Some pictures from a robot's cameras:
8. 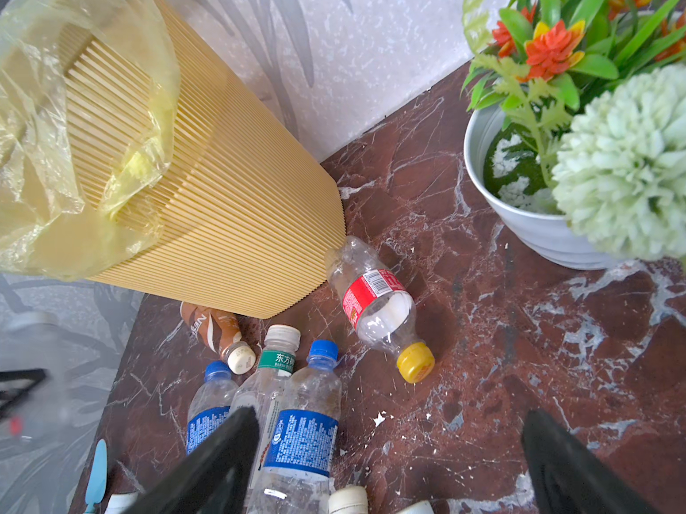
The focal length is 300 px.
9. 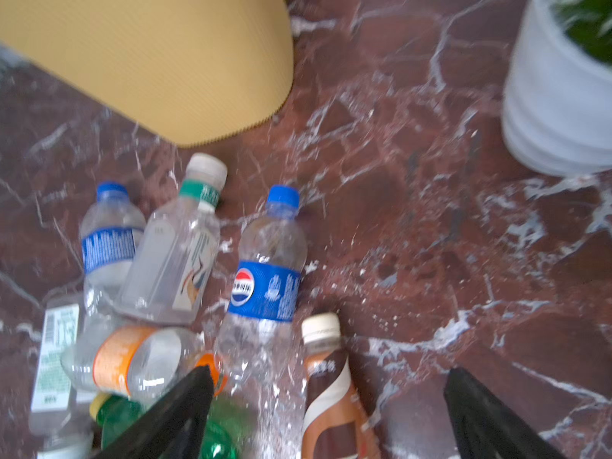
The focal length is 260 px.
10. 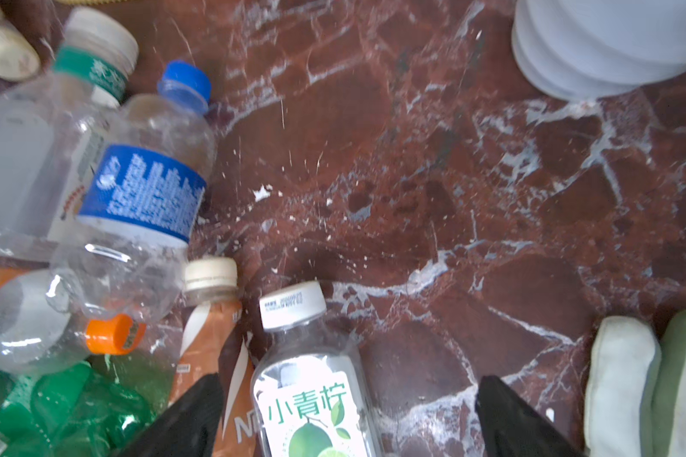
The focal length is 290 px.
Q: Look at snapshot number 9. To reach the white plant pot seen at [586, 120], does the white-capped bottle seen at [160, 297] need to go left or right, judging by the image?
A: right
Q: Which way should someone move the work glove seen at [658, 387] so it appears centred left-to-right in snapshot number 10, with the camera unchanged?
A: left
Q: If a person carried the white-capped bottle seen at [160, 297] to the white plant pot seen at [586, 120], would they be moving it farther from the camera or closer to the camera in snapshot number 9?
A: closer
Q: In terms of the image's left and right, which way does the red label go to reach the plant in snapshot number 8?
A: right
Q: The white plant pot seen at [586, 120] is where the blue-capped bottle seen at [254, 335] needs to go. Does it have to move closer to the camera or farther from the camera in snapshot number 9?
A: closer
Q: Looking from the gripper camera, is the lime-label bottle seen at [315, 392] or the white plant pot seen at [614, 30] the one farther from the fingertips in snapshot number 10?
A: the white plant pot
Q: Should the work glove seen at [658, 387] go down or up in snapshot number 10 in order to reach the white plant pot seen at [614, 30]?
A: up
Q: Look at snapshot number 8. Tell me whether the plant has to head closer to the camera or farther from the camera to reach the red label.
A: farther
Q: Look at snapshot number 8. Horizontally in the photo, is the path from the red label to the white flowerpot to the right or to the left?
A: right
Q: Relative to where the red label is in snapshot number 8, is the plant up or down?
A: up
